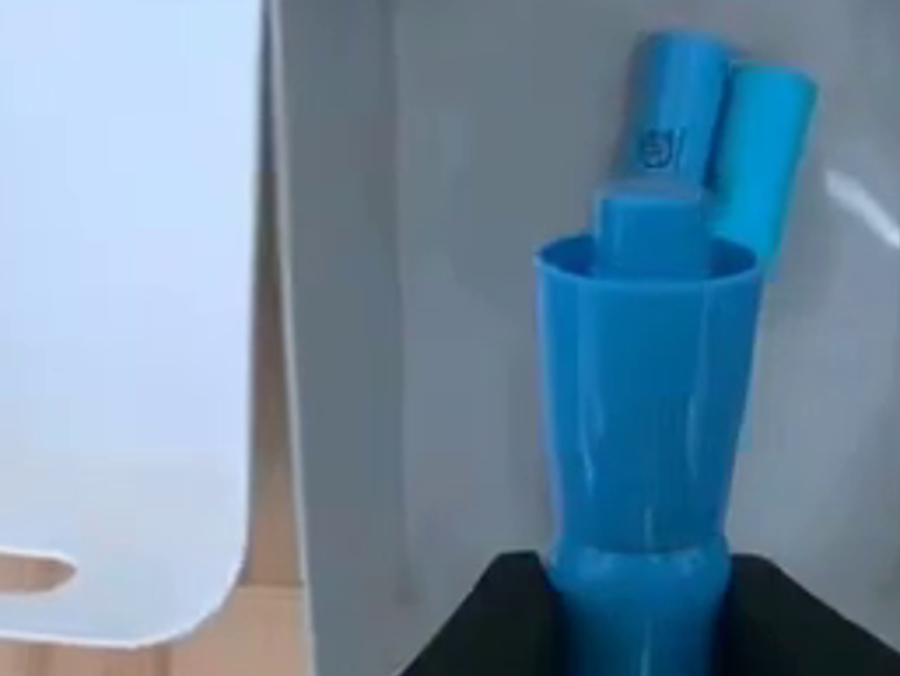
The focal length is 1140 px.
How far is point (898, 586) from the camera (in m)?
0.266
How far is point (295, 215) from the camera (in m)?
0.214
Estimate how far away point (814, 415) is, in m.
0.270
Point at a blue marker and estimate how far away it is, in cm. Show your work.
Position in the image: (681, 75)
Edge pixels: (632, 100), (721, 118)
Span in pixels = sqrt((721 - 632)**2 + (118 - 100)**2) = 91 px
Actual span ~ 1.9 cm
Depth = focal length * actual span / span in pixels = 1140 * 1.9 / 91 = 23.8 cm
